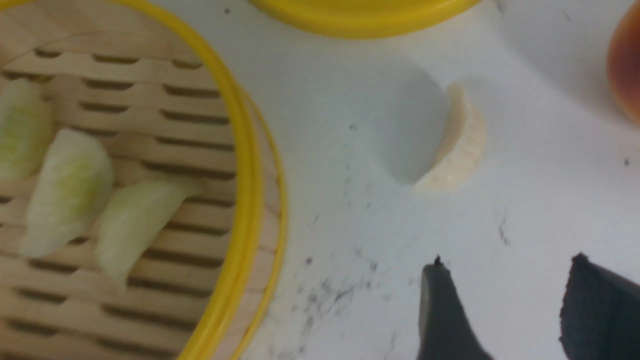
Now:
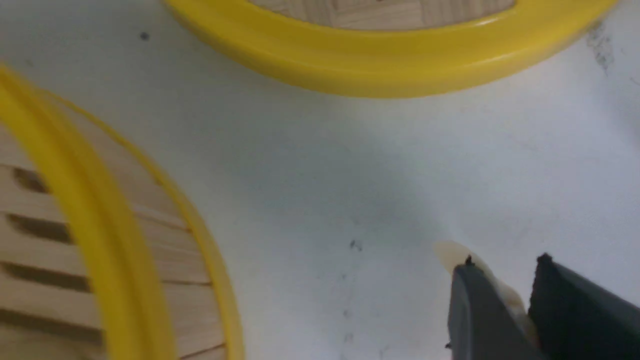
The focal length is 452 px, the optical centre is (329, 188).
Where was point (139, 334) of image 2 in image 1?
[251, 153]
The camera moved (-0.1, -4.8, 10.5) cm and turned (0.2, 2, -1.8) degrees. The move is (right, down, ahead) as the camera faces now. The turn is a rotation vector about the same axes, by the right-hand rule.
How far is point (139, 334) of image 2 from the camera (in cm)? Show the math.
In image 1: (251, 153)
Lens distortion: small
Corrected for the turn = (251, 153) rotated by (-0.2, -2, 1.8) degrees = (236, 152)
Parallax in y = 152 - 334 = -182 px
Pixels from centre = 152 - 188 = -36 px
Depth = (focal length * move down - pixels from centre * move ahead) / parallax = (452 * (-4.8) - (-36) * 10.5) / (-182) = (-2169.6 - (-378)) / (-182) = -1791.6 / (-182) = 9.8 cm
